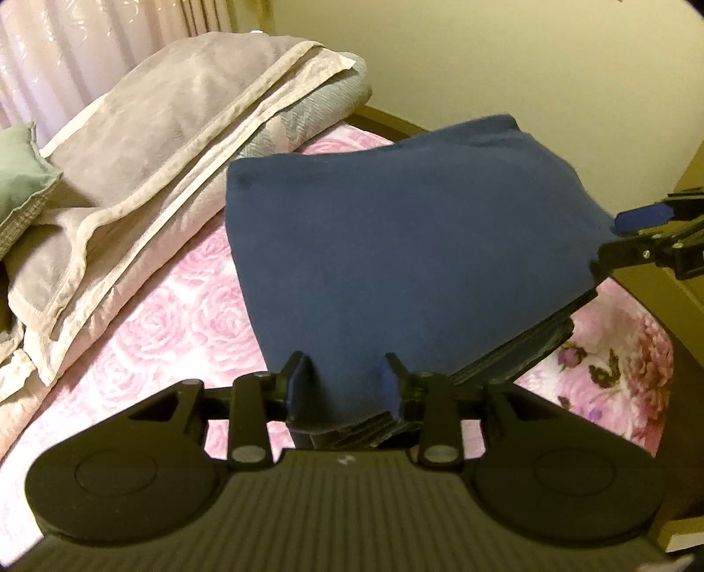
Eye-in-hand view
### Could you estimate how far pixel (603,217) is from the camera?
226 mm

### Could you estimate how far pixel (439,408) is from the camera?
83 mm

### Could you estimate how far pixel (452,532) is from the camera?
41 mm

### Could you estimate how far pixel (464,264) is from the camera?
192 mm

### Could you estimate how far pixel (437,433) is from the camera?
70 mm

